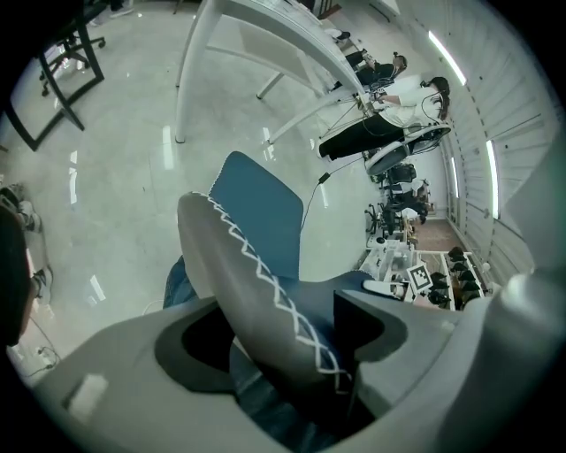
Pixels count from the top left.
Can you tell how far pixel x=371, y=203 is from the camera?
2837 mm
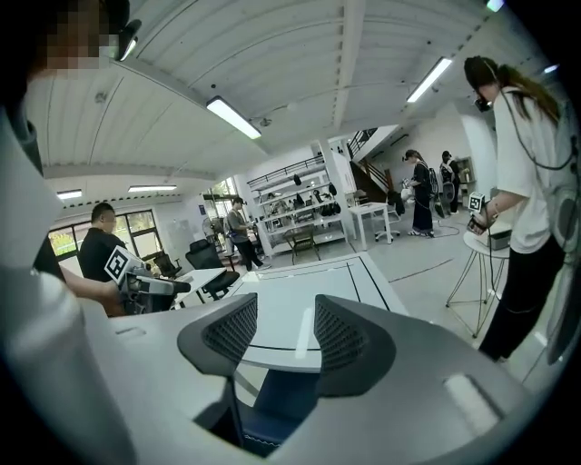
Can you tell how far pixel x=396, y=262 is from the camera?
1599 mm
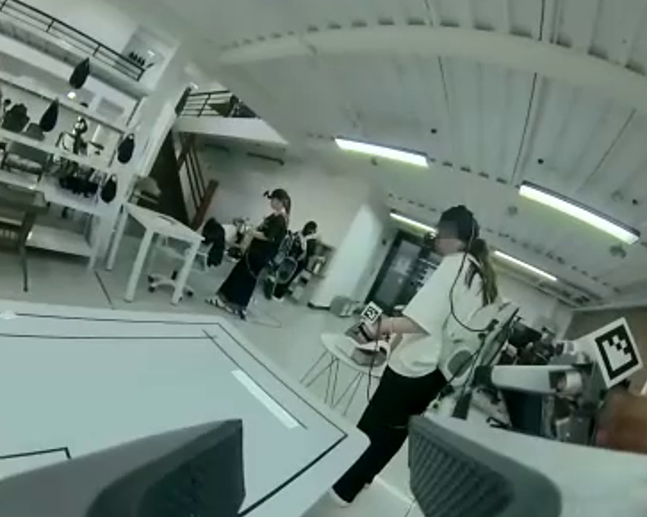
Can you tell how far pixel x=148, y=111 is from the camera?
2507 mm
